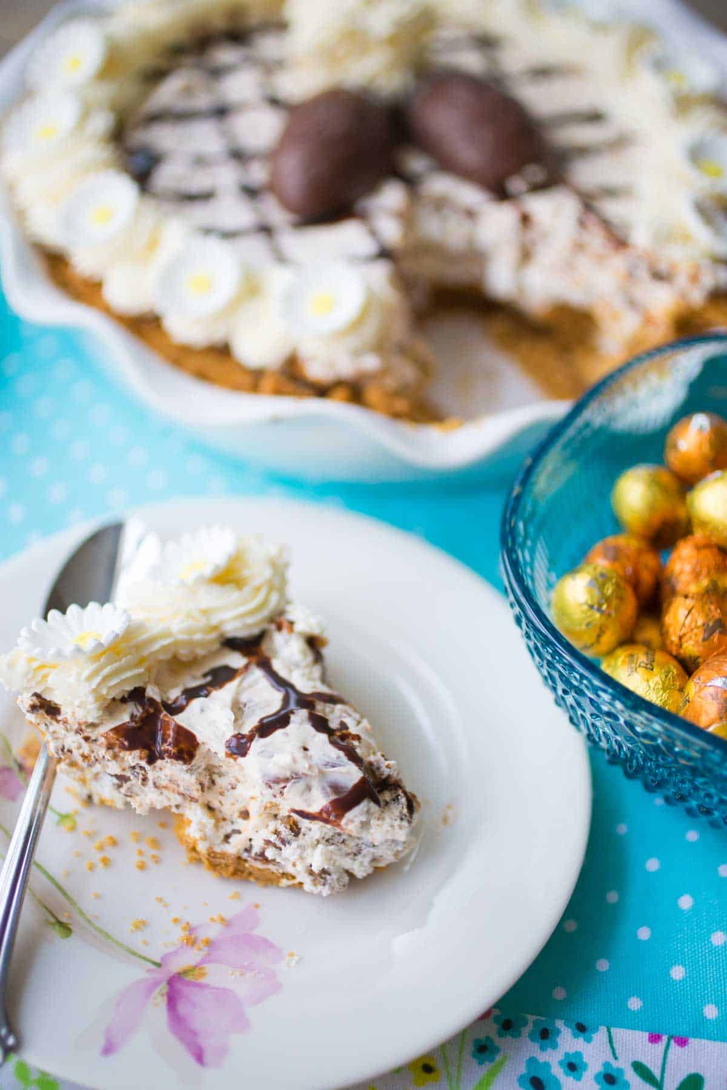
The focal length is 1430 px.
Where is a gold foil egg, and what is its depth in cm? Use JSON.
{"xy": [594, 608], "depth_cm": 32.5}
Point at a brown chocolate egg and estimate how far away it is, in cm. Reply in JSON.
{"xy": [475, 130], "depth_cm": 47.4}
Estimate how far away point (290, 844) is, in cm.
31.0
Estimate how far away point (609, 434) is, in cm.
38.2
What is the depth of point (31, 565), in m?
0.37
